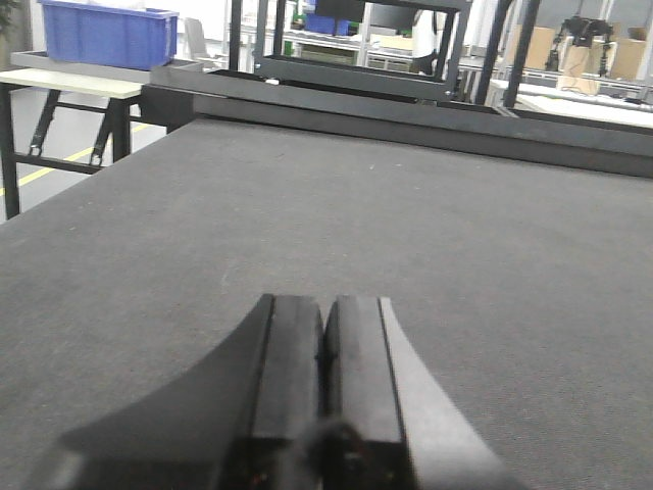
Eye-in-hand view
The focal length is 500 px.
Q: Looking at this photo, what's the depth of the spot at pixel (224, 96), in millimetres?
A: Around 1004 mm
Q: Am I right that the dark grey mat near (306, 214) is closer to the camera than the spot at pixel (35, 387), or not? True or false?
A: False
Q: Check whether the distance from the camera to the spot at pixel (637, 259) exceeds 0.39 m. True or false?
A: True
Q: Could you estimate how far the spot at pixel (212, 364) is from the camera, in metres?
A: Around 0.09 m
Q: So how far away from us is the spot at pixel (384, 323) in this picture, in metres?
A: Around 0.11 m
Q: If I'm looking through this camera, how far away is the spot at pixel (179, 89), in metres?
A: Around 1.01 m
